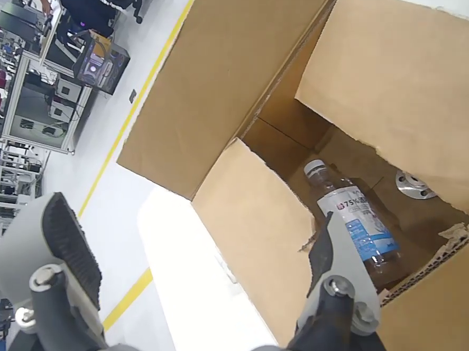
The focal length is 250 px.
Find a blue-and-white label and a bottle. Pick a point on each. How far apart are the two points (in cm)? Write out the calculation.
Blue-and-white label: at (369, 235), depth ~ 28.7 cm
Bottle: at (334, 192), depth ~ 32.5 cm
Offset in the image plane ~ 5.5 cm
Depth offset = 32.5 - 28.7 = 3.8 cm
Distance = sqrt(offset in the image plane**2 + depth offset**2) = sqrt(5.5**2 + 3.8**2) = 6.7 cm
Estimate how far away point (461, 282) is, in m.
0.142
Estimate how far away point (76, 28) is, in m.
2.829
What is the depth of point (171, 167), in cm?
35.8
